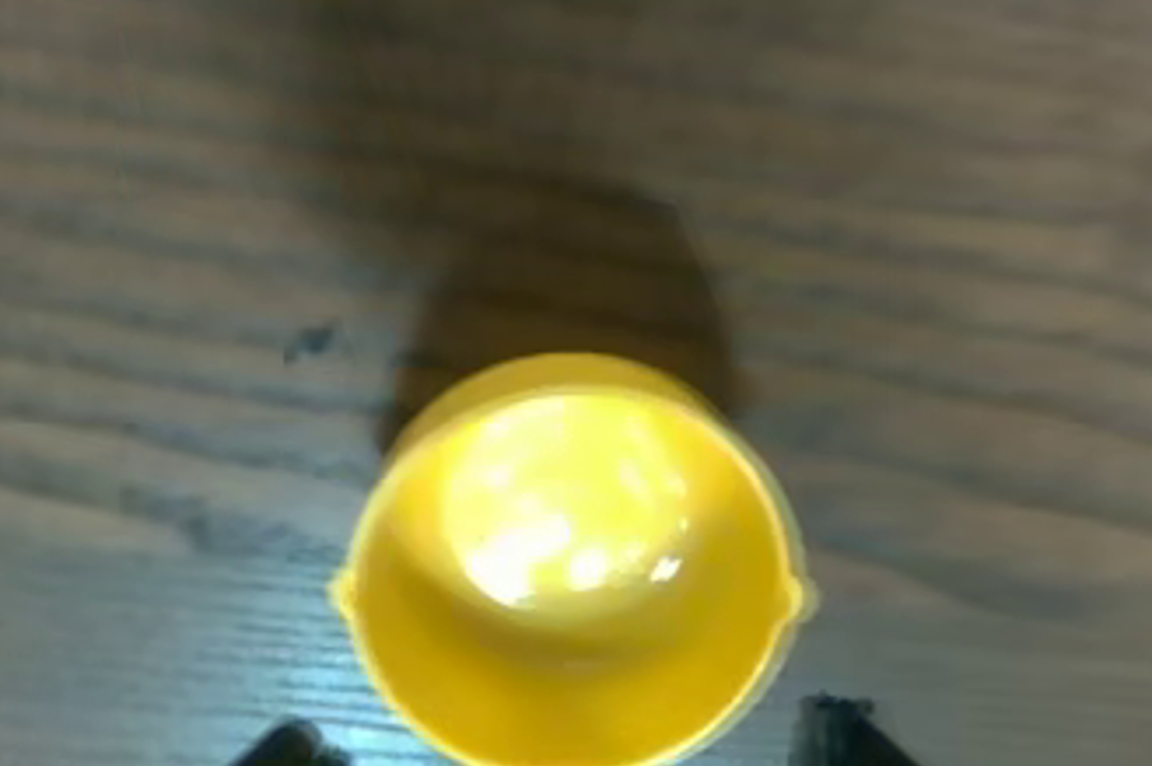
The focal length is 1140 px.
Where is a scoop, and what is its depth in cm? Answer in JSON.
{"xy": [576, 596], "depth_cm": 19.3}
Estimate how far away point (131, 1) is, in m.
0.177
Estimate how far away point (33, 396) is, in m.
0.185
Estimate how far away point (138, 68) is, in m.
0.178
